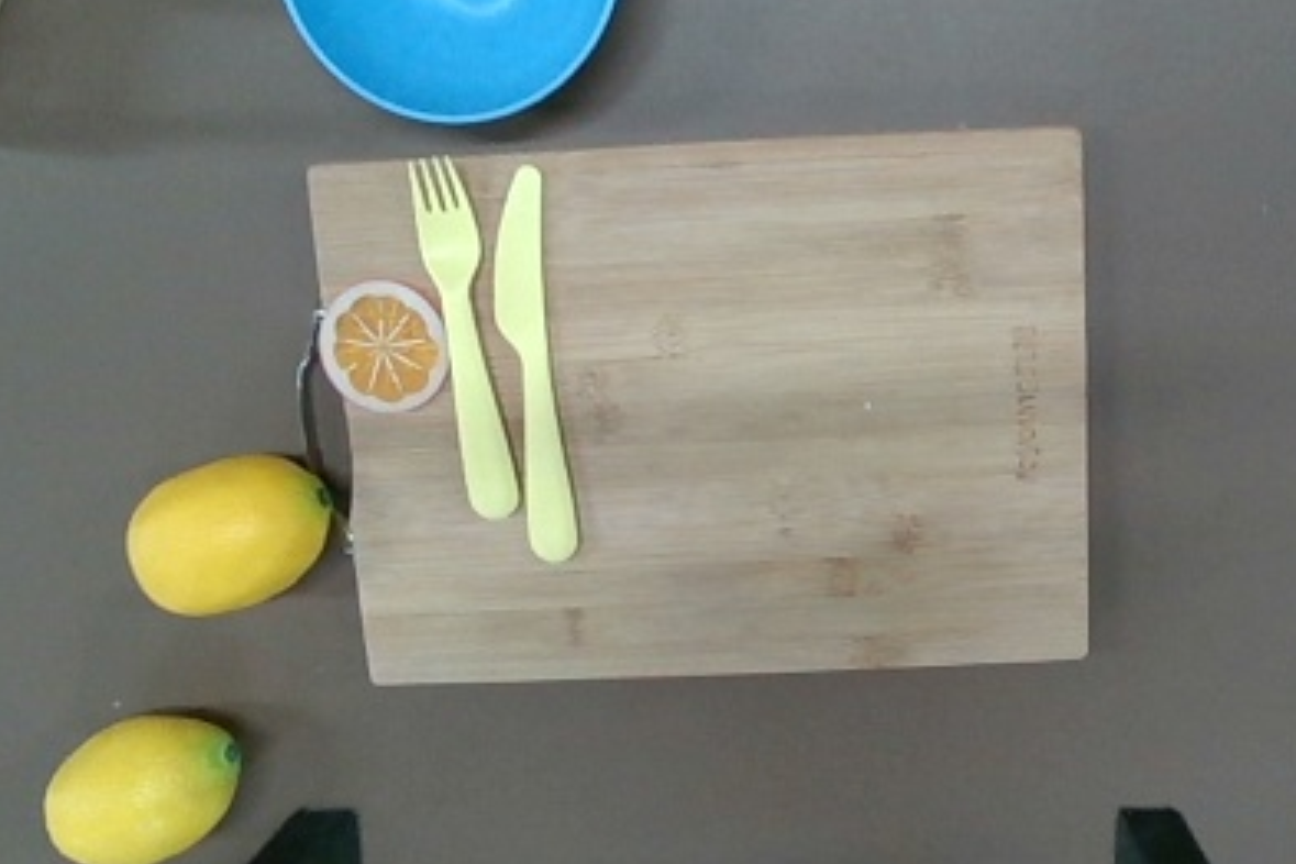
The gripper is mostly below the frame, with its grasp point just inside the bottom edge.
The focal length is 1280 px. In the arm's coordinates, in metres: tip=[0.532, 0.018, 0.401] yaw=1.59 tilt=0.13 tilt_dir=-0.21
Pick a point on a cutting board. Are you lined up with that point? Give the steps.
Cutting board: pixel (822, 338)
Where the gripper would land: (825, 301)
Gap right in the picture ≈ -0.001 m
Gap up in the picture ≈ -0.016 m
Picture right, in the arm's axes = (cos(yaw), sin(yaw)) = (cos(1.59), sin(1.59)) = (-0.019, 1.000)
Picture up, in the arm's axes = (-sin(yaw), cos(yaw)) = (-1.000, -0.019)
Move = gap right × picture right + gap up × picture up = -0.001 × (-0.019, 1.000) + (-0.016) × (-1.000, -0.019) = (0.016, -0.001) m
Goal = tip + move = (0.532, 0.018) + (0.016, -0.001) = (0.548, 0.017) m
Distance to move = √(0.016² + (-0.001)²) = 0.016 m
Lined up (within 0.02 m)? 0.016 < 0.02, so yes
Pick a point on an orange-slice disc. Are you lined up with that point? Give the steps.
Orange-slice disc: pixel (384, 338)
Where the gripper would land: (825, 301)
Gap right in the picture ≈ -0.191 m
Gap up in the picture ≈ -0.013 m
Picture right, in the arm's axes = (cos(yaw), sin(yaw)) = (cos(1.59), sin(1.59)) = (-0.019, 1.000)
Picture up, in the arm's axes = (-sin(yaw), cos(yaw)) = (-1.000, -0.019)
Move = gap right × picture right + gap up × picture up = -0.191 × (-0.019, 1.000) + (-0.013) × (-1.000, -0.019) = (0.017, -0.191) m
Goal = tip + move = (0.532, 0.018) + (0.017, -0.191) = (0.549, -0.173) m
Distance to move = √(0.017² + (-0.191)²) = 0.192 m
Lined up (within 0.02 m)? 0.192 ≥ 0.02, so no
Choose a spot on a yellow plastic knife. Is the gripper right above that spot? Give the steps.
Yellow plastic knife: pixel (522, 275)
Where the gripper would land: (825, 301)
Gap right in the picture ≈ -0.129 m
Gap up in the picture ≈ 0.013 m
Picture right, in the arm's axes = (cos(yaw), sin(yaw)) = (cos(1.59), sin(1.59)) = (-0.019, 1.000)
Picture up, in the arm's axes = (-sin(yaw), cos(yaw)) = (-1.000, -0.019)
Move = gap right × picture right + gap up × picture up = -0.129 × (-0.019, 1.000) + 0.013 × (-1.000, -0.019) = (-0.011, -0.129) m
Goal = tip + move = (0.532, 0.018) + (-0.011, -0.129) = (0.521, -0.111) m
Distance to move = √((-0.011)² + (-0.129)²) = 0.129 m
Lined up (within 0.02 m)? 0.129 ≥ 0.02, so no
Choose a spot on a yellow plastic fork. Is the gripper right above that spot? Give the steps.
Yellow plastic fork: pixel (450, 232)
Where the gripper would land: (825, 301)
Gap right in the picture ≈ -0.158 m
Gap up in the picture ≈ 0.032 m
Picture right, in the arm's axes = (cos(yaw), sin(yaw)) = (cos(1.59), sin(1.59)) = (-0.019, 1.000)
Picture up, in the arm's axes = (-sin(yaw), cos(yaw)) = (-1.000, -0.019)
Move = gap right × picture right + gap up × picture up = -0.158 × (-0.019, 1.000) + 0.032 × (-1.000, -0.019) = (-0.029, -0.159) m
Goal = tip + move = (0.532, 0.018) + (-0.029, -0.159) = (0.503, -0.141) m
Distance to move = √((-0.029)² + (-0.159)²) = 0.162 m
Lined up (within 0.02 m)? 0.162 ≥ 0.02, so no
